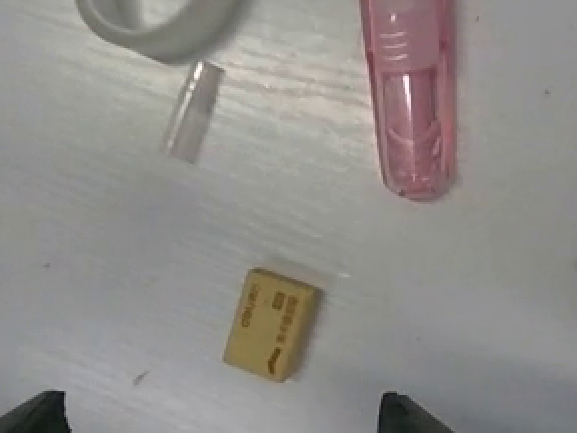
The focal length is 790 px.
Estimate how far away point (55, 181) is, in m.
0.280
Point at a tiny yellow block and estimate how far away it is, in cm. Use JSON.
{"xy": [277, 303], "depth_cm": 25.1}
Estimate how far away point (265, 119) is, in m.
0.254
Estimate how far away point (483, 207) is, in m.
0.238
